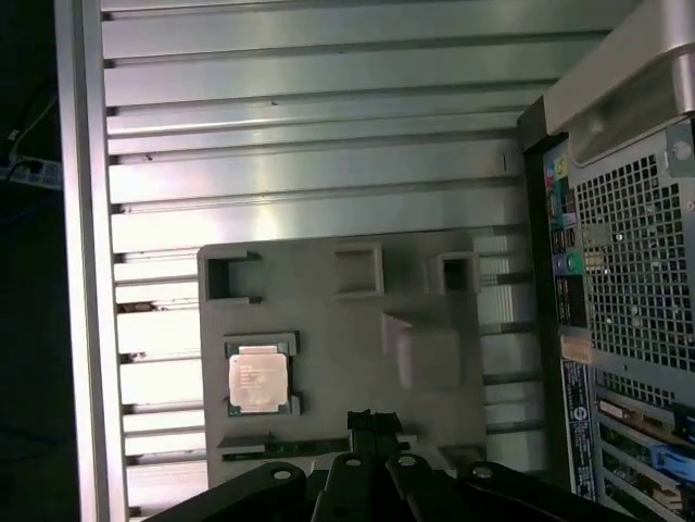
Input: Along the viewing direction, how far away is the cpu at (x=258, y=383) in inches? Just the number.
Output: 12.5
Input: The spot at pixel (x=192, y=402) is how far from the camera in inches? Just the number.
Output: 13.3
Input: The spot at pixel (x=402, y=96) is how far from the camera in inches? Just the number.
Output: 13.9
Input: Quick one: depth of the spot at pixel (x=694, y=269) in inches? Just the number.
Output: 7.8
